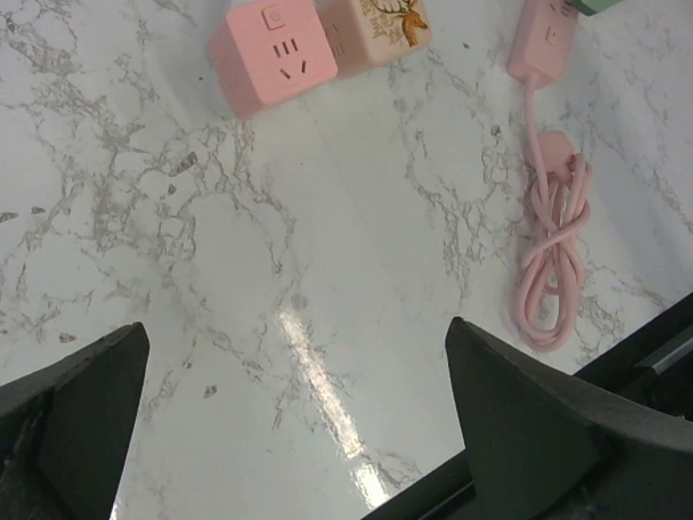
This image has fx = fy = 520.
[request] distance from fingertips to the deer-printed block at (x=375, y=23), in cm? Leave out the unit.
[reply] 27.2
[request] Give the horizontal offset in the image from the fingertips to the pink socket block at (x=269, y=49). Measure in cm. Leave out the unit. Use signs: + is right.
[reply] -1.8
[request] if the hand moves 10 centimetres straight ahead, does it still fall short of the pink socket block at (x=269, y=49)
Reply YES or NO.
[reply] YES
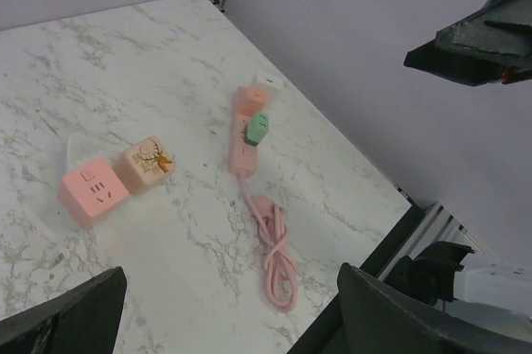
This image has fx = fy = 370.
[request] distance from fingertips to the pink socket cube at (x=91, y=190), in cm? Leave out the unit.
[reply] 34.3
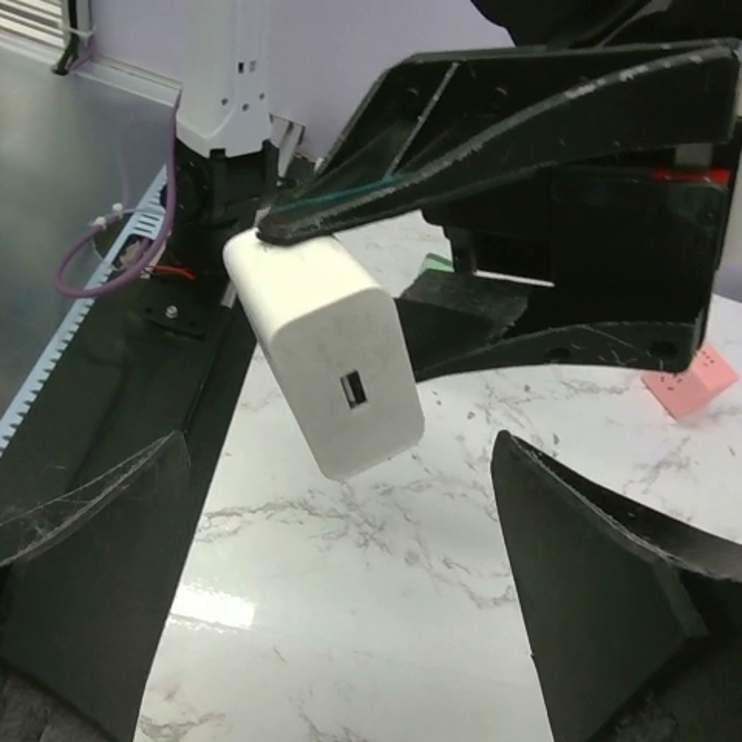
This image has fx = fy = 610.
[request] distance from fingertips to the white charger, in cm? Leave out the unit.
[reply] 3.4
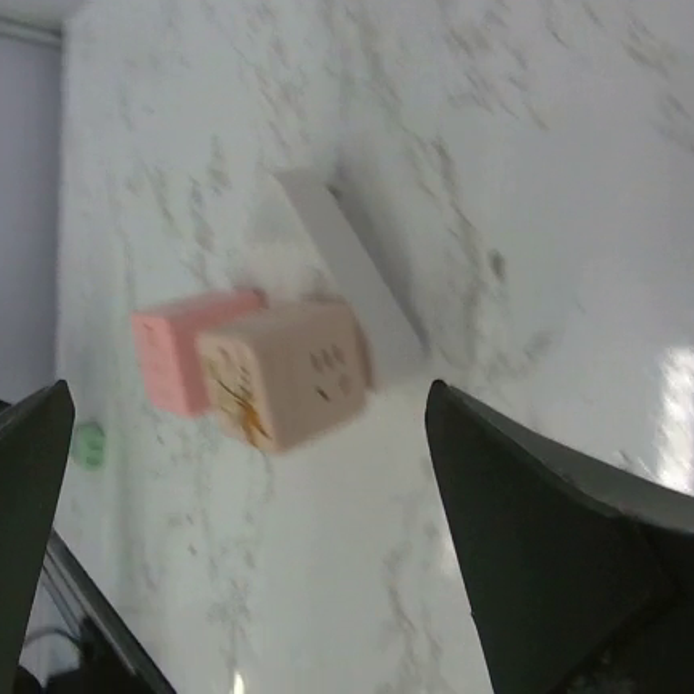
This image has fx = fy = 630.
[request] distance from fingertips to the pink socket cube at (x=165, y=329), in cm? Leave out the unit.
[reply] 19.2
